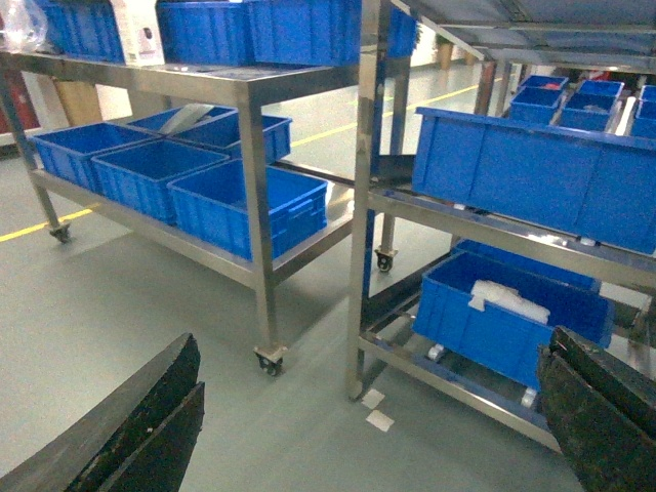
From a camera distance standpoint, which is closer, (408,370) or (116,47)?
(408,370)

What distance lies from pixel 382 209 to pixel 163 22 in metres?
1.049

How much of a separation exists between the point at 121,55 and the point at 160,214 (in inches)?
21.15

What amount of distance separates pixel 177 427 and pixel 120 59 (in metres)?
1.615

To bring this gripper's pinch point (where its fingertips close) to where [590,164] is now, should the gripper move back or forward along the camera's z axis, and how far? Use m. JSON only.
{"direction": "forward", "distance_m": 0.578}

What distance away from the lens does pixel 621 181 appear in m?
0.664

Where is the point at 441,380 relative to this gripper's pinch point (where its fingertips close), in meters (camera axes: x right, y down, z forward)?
(0.237, 0.278, 0.882)

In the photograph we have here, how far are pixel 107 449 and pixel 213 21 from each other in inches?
55.90

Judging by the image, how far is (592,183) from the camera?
68.7 cm

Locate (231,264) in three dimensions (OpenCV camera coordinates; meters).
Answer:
(-0.308, 0.030, 1.197)

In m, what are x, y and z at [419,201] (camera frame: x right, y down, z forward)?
(0.168, -0.109, 0.848)

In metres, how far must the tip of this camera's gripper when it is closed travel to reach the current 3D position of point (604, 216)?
0.742

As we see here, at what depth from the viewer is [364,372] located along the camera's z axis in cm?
133.9

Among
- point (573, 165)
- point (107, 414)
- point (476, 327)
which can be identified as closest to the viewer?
point (107, 414)

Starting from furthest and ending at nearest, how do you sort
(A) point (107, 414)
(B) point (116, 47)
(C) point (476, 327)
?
(B) point (116, 47)
(C) point (476, 327)
(A) point (107, 414)

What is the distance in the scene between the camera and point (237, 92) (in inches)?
35.49

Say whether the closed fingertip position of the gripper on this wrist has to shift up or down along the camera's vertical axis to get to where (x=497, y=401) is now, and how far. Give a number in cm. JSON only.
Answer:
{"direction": "down", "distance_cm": 31.1}

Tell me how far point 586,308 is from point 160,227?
132.0 centimetres

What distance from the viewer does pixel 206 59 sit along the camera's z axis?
1.317m

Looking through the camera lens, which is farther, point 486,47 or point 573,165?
point 486,47

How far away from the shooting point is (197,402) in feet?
0.313

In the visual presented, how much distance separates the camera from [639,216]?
0.663 m

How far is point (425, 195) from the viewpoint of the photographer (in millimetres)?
893

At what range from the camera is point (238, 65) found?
1.255 m

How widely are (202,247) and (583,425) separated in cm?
127.1

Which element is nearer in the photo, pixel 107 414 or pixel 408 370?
pixel 107 414

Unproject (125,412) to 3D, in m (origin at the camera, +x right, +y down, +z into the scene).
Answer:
(-0.037, 0.028, 0.071)
